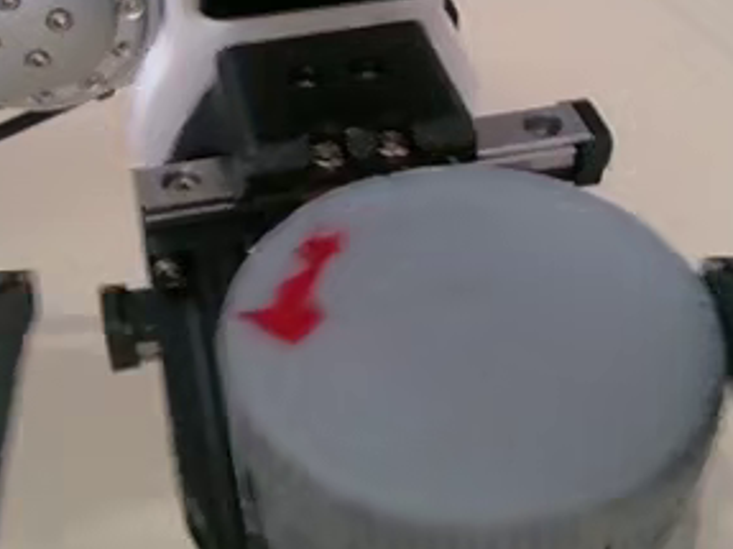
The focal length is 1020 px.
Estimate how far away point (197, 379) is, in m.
0.147
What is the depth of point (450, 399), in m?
0.090
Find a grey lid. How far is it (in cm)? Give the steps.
Location: (489, 404)
Edges: (221, 324), (714, 422)
Size in pixels = √((714 - 221)² + (422 - 324)²) = 503 px
Real size ≈ 4.6 cm
Distance from the camera = focal length · real size / size in pixels = 1020 · 4.6 / 503 = 9.3 cm
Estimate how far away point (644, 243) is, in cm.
10.5
